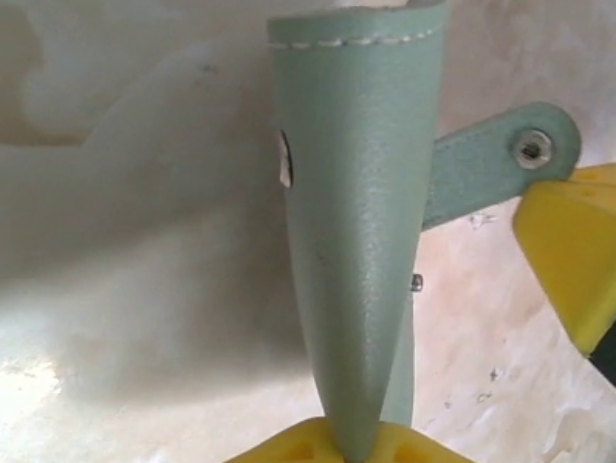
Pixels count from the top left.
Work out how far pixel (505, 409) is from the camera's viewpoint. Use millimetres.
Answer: 251
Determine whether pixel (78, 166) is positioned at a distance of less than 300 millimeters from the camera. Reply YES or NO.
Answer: YES
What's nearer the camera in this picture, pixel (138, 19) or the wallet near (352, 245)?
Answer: wallet near (352, 245)
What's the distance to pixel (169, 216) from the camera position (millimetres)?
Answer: 130
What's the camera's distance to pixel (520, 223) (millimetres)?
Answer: 151
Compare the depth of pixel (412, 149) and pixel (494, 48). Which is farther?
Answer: pixel (494, 48)
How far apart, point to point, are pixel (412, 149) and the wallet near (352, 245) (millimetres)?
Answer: 14
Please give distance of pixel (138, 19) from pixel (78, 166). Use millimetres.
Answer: 30
